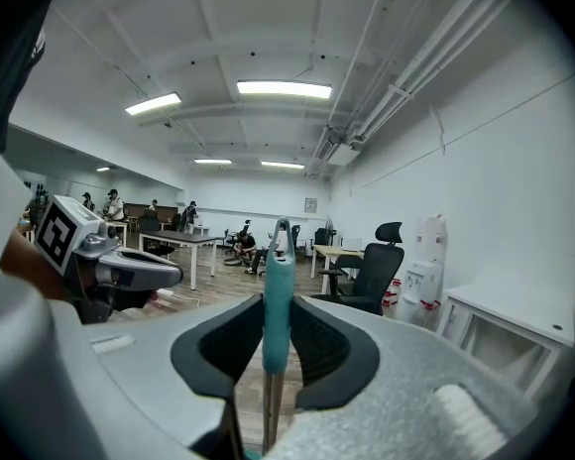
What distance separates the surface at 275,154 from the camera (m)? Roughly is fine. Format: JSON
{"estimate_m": 4.0}
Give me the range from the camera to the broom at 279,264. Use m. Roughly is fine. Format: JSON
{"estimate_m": 0.1}
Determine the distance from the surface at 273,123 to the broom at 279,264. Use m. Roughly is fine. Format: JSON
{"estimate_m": 3.8}
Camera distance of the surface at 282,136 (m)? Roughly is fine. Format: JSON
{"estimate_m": 3.4}
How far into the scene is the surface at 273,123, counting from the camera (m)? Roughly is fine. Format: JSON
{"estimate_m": 2.9}
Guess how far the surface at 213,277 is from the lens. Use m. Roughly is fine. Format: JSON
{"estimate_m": 2.5}
